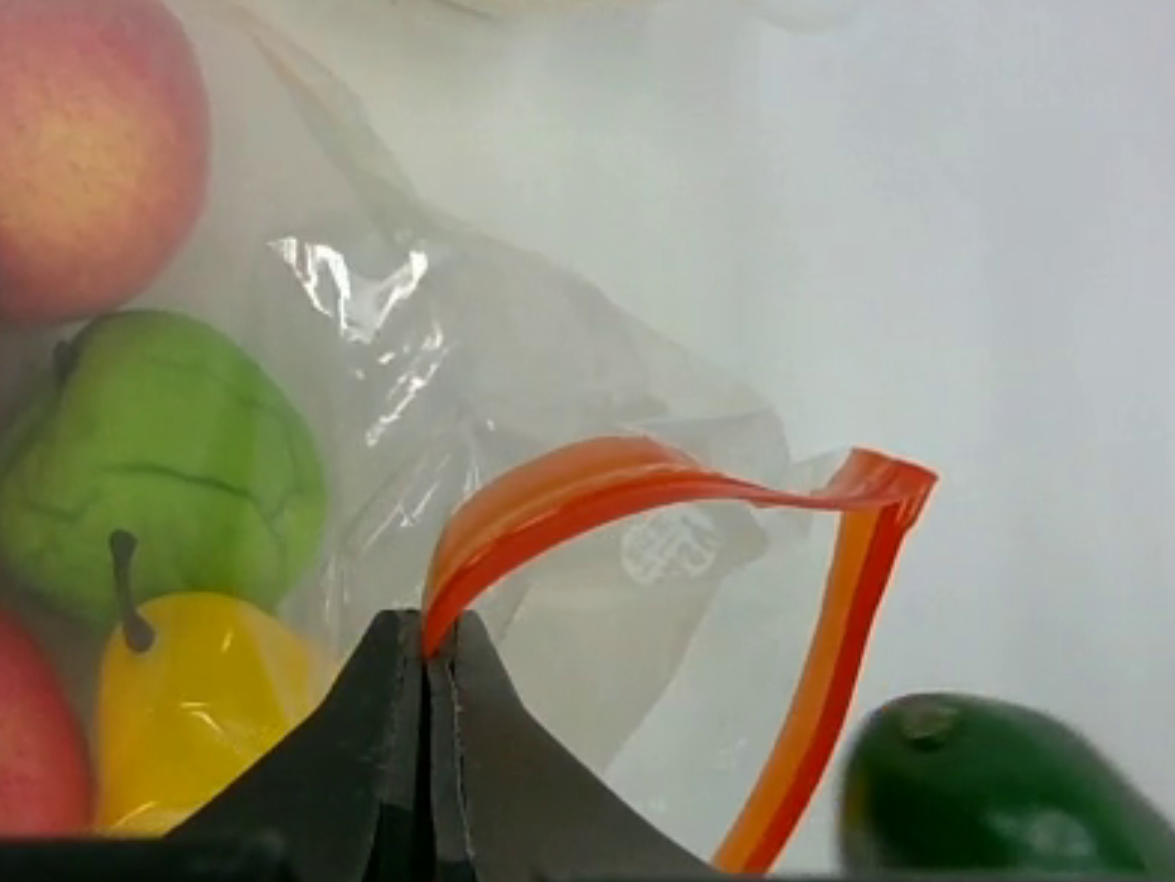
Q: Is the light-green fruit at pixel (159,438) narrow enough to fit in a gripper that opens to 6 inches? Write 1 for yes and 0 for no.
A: 1
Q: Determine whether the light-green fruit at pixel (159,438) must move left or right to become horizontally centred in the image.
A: right
